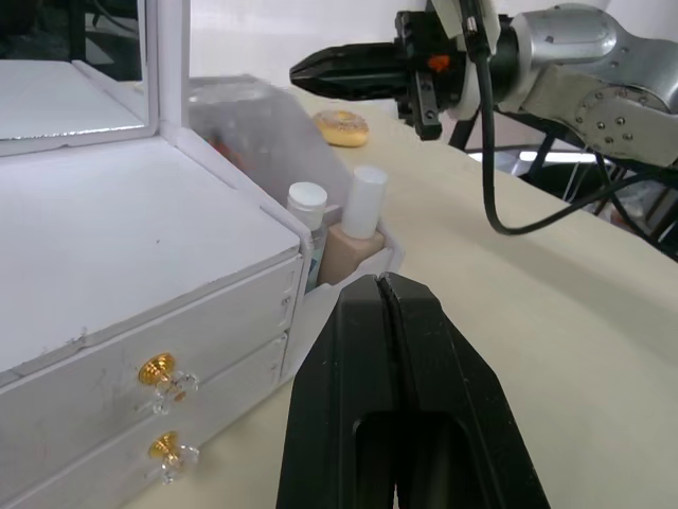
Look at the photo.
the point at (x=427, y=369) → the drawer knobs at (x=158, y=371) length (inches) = 5.0
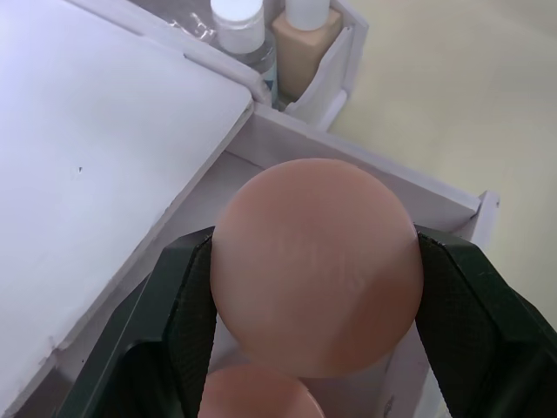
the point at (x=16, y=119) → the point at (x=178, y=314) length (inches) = 4.1
